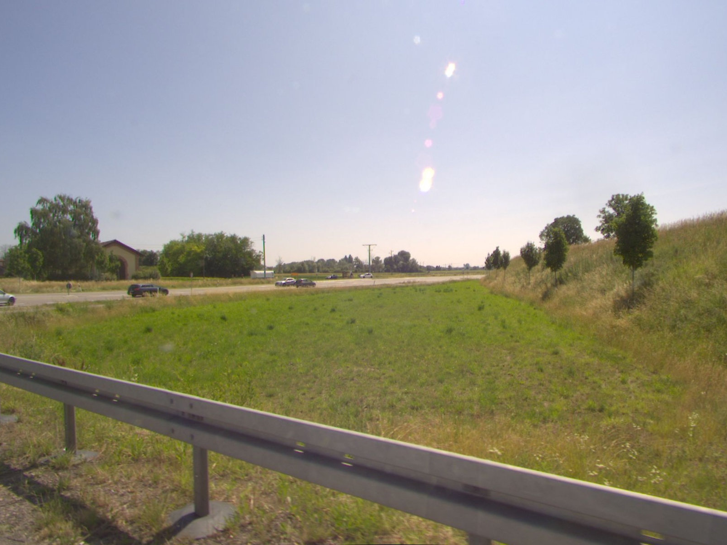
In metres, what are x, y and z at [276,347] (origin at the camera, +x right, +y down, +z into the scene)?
(-4.03, 3.36, 21.07)

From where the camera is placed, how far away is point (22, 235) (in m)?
81.7

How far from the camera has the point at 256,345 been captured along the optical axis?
70.7 ft

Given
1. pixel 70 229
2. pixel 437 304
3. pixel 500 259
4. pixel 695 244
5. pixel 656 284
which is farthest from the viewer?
pixel 70 229

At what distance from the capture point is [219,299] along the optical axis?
163 ft

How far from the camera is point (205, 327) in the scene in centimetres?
2934

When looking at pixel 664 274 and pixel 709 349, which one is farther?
pixel 664 274

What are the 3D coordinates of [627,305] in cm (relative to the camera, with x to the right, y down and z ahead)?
(1397, 166, 2272)

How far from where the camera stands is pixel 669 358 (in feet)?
49.4

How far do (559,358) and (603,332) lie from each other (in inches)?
165

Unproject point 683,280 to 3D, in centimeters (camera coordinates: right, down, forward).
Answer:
(1563, 40, 2085)

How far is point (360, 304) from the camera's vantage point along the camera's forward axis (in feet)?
146

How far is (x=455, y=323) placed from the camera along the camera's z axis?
96.8 ft

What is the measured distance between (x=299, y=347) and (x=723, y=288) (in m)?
17.4

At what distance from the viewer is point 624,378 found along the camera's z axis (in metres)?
13.8

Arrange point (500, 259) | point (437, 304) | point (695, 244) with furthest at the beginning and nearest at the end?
point (500, 259) > point (437, 304) > point (695, 244)

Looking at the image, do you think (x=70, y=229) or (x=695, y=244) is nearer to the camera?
(x=695, y=244)

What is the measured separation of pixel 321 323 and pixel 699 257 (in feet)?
72.9

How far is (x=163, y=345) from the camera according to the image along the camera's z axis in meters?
22.1

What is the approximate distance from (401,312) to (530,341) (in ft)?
53.0

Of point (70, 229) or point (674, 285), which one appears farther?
point (70, 229)

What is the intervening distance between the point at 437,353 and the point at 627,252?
43.4 ft

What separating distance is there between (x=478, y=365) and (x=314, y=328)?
12983 mm
